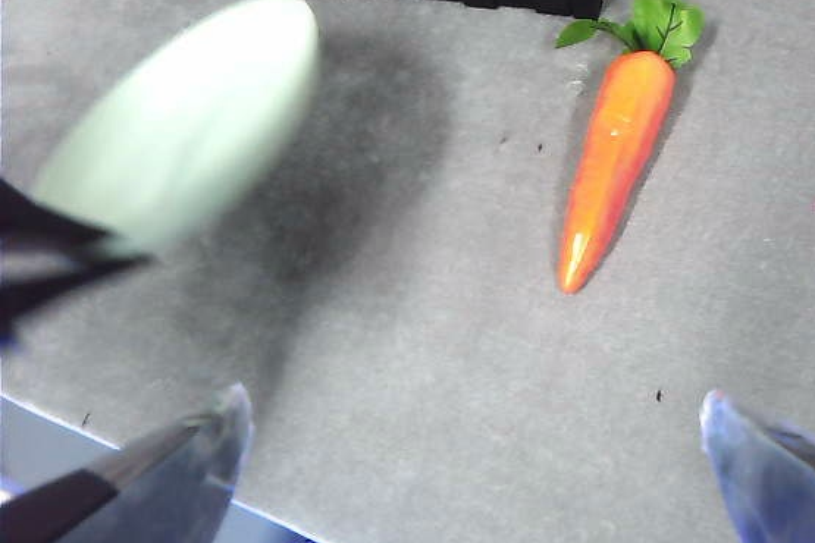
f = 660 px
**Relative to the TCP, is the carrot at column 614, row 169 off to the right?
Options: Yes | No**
Yes

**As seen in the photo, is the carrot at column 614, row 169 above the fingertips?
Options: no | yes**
yes

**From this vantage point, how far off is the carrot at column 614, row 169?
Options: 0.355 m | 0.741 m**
0.355 m

